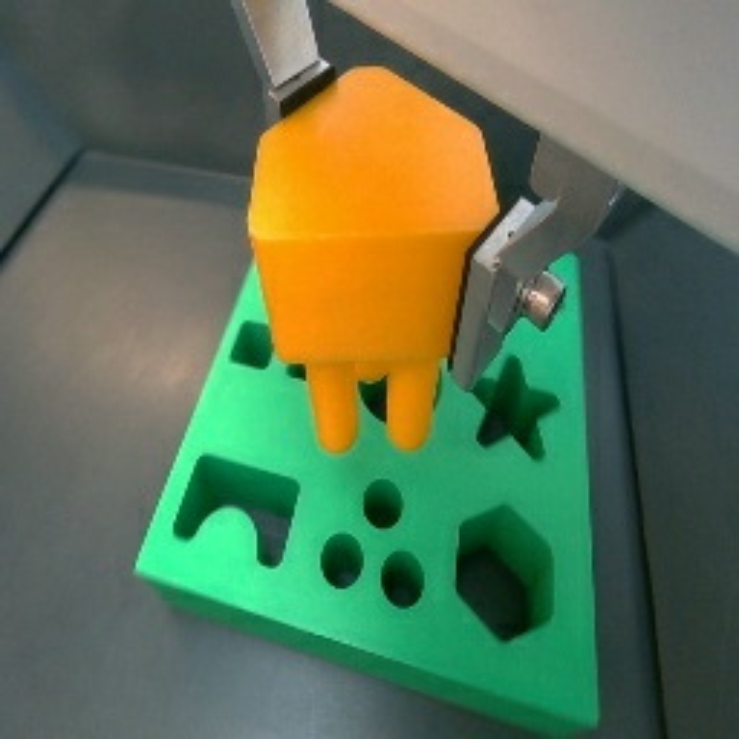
What is the distance between the camera and point [561, 168]?
A: 0.17 m B: 0.05 m C: 0.09 m D: 0.31 m
C

Which would the camera see as farther away: point [420, 342] or point [177, 555]?
A: point [420, 342] B: point [177, 555]
B

Tell me the distance from the viewpoint to point [460, 414].
A: 0.57 m B: 0.26 m
B

please estimate depth for point [711, 630]
A: 0.23 m B: 0.41 m
A

Please determine whether point [396, 269] is closer to the camera than point [70, 573].
A: Yes B: No
A

What's the spatial distance between point [420, 342] and point [460, 414]?
A: 0.13 m B: 0.07 m C: 0.04 m
A

